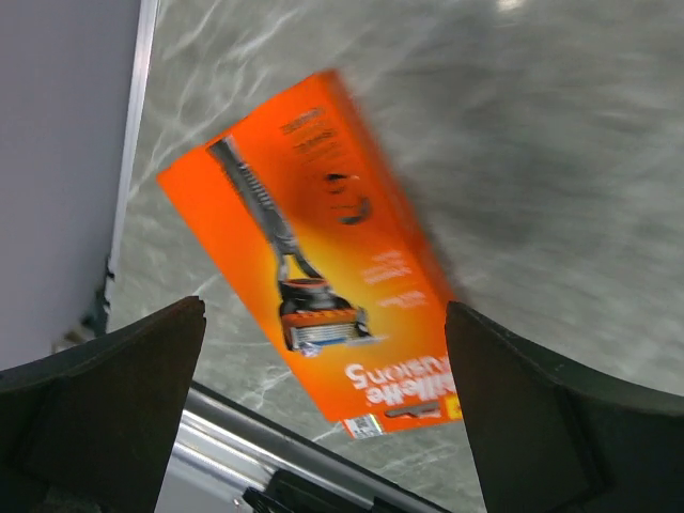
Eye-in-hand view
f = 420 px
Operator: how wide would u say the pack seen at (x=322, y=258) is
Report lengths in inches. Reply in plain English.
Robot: The width of the pack seen at (x=322, y=258) is 4.1 inches.
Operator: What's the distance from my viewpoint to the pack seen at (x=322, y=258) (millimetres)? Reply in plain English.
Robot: The depth of the pack seen at (x=322, y=258) is 204 millimetres.
